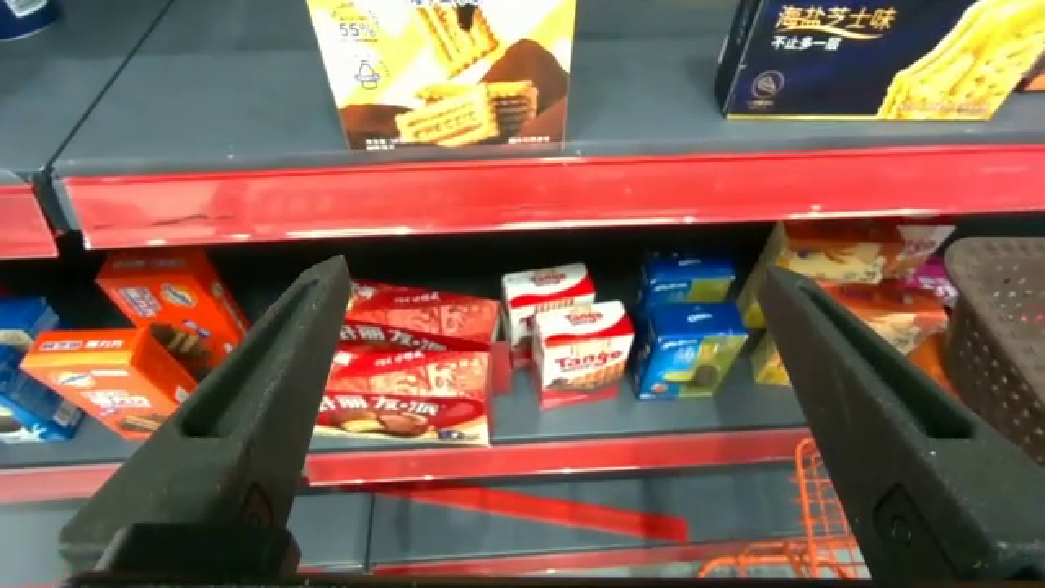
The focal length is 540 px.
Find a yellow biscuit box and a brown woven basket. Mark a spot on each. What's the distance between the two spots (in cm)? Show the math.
Yellow biscuit box: at (448, 67), depth ~ 24.1 cm
Brown woven basket: at (996, 267), depth ~ 34.5 cm
Difference in the image plane ~ 34.9 cm
Depth difference = 34.5 - 24.1 = 10.4 cm
Total distance = sqrt(difference in the image plane**2 + depth difference**2) = sqrt(34.9**2 + 10.4**2) = 36.4 cm
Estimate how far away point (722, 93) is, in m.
0.31
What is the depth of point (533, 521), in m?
0.92
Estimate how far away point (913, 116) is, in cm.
31.2
